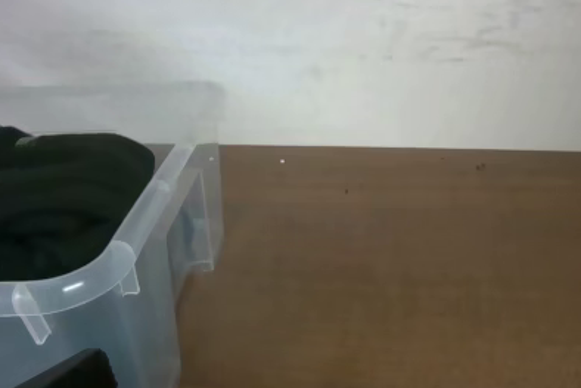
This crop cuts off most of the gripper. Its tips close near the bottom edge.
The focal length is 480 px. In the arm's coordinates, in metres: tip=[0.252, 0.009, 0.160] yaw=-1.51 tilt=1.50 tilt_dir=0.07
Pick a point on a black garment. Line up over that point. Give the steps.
Black garment: pixel (50, 201)
Spot straight below the gripper: below the picture
Error right in the picture: about -0.164 m
Error up in the picture: about 0.164 m
Picture right, in the arm's axes = (cos(yaw), sin(yaw)) = (cos(-1.51), sin(-1.51)) = (0.061, -0.998)
Picture up, in the arm's axes = (-sin(yaw), cos(yaw)) = (0.998, 0.061)
Move = error right * picture right + error up * picture up = -0.164 * (0.061, -0.998) + 0.164 * (0.998, 0.061) = (0.154, 0.174) m
New position = tip + move = (0.252, 0.009) + (0.154, 0.174) = (0.406, 0.183) m
Distance to move = sqrt(0.154^2 + 0.174^2) = 0.232 m
Already lined up (within 0.02 m)? 0.232 >= 0.02, so no
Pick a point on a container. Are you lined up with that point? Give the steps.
Container: pixel (95, 282)
Spot straight below the gripper: below the picture
Error right in the picture: about -0.099 m
Error up in the picture: about 0.082 m
Picture right, in the arm's axes = (cos(yaw), sin(yaw)) = (cos(-1.51), sin(-1.51)) = (0.061, -0.998)
Picture up, in the arm's axes = (-sin(yaw), cos(yaw)) = (0.998, 0.061)
Move = error right * picture right + error up * picture up = -0.099 * (0.061, -0.998) + 0.082 * (0.998, 0.061) = (0.076, 0.104) m
New position = tip + move = (0.252, 0.009) + (0.076, 0.104) = (0.328, 0.113) m
Distance to move = sqrt(0.076^2 + 0.104^2) = 0.129 m
Lined up (within 0.02 m)? 0.129 >= 0.02, so no
